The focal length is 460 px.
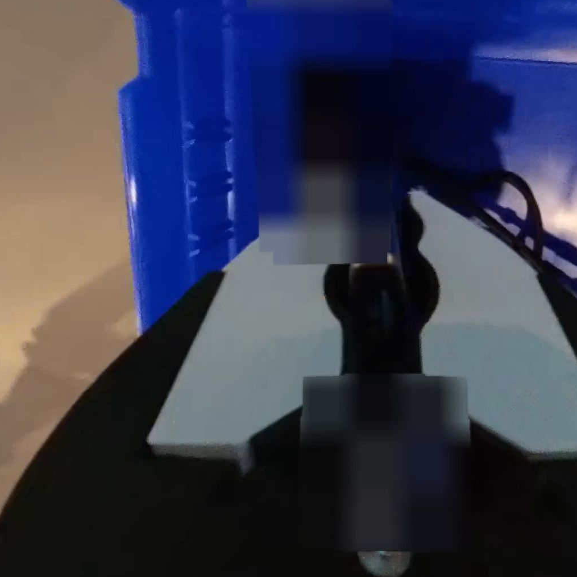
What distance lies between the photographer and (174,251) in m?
0.20

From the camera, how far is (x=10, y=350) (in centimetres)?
43.8

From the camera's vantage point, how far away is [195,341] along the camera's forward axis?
0.09 meters

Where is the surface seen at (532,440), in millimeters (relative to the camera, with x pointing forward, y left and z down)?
(62, -35, 21)

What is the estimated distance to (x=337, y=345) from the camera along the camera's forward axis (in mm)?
80

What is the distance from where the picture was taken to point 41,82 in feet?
1.03

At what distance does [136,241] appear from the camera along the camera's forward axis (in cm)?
18.3

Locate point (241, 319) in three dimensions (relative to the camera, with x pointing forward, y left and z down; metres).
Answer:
(0.089, 0.007, 0.005)

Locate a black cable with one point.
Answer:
(521,192)

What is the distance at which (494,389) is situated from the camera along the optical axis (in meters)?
0.07

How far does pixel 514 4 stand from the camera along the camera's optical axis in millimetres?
105
